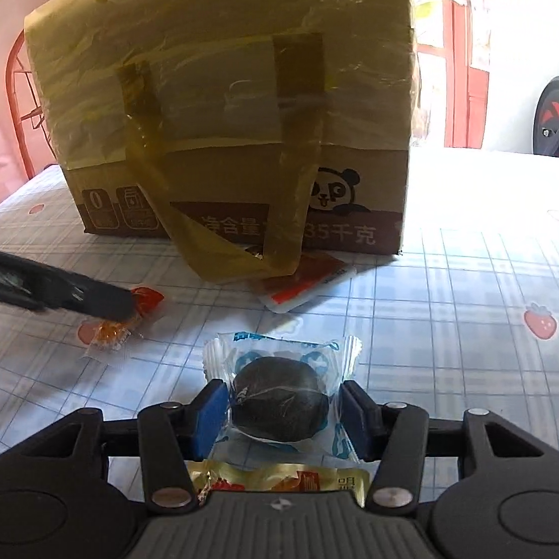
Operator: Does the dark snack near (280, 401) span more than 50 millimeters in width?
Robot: No.
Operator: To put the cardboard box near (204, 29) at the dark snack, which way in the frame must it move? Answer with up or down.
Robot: Down.
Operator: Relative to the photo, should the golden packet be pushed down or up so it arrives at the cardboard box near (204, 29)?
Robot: Up.
